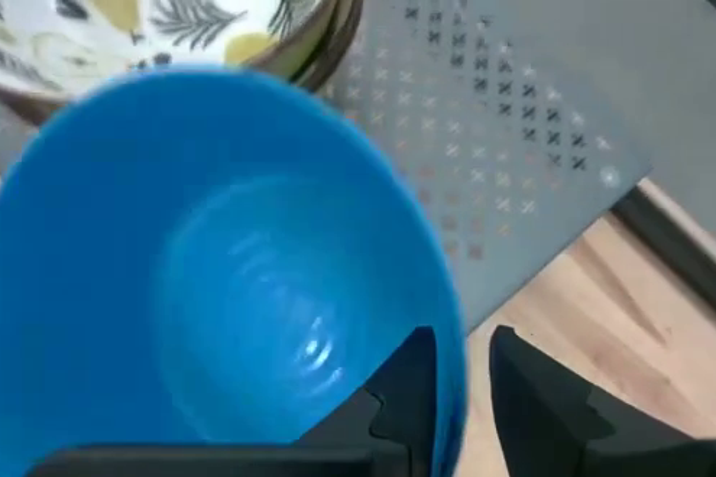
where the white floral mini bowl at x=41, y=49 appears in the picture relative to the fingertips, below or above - above
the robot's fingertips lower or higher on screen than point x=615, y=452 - higher
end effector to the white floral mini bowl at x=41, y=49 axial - 57 millimetres
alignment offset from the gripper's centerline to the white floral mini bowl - left 123 millimetres, then up 67 millimetres
